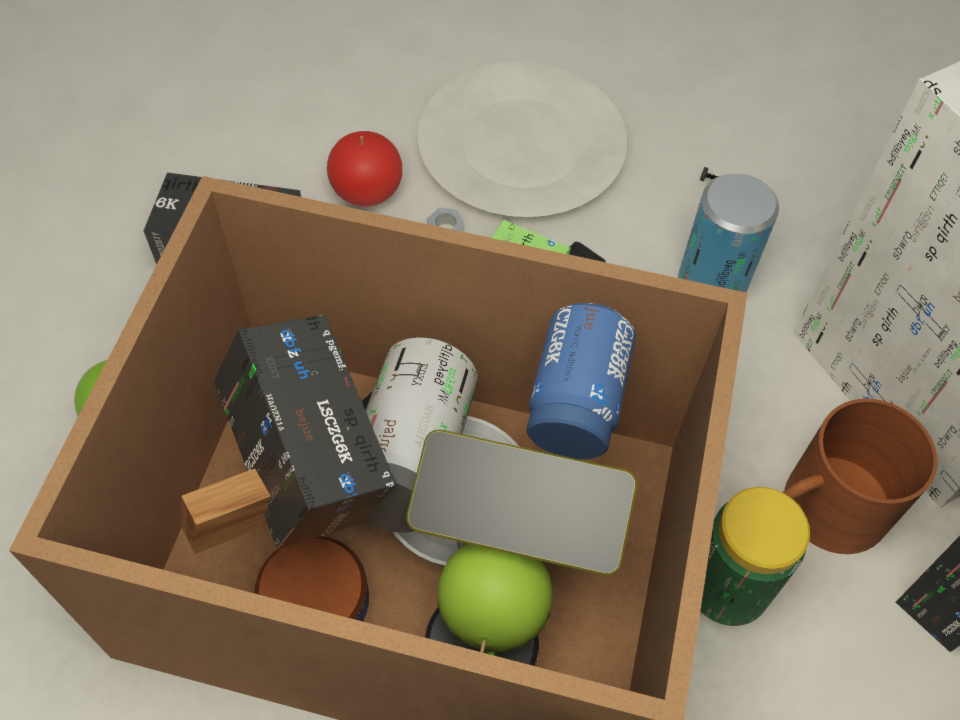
Tell me how far it is between the plate at column 522, row 139 and the spot at pixel column 438, row 117. Measure in centimetres. Return JSON. -> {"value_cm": 9.0}
In this picture, how far from the camera is the can at column 729, row 232 in centimetres? Return JSON. -> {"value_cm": 89.8}
Where along the depth axis is the jar at column 752, row 554, counting from the camera in centimetres? Return JSON. -> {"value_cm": 73.6}
Tell me the distance from the viewpoint to the block at column 224, row 510. Measure in centimetres. Return JSON. -> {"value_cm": 69.3}
From the camera, how far is the plate at column 522, row 139 in centimetres? Return JSON. -> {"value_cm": 109.8}
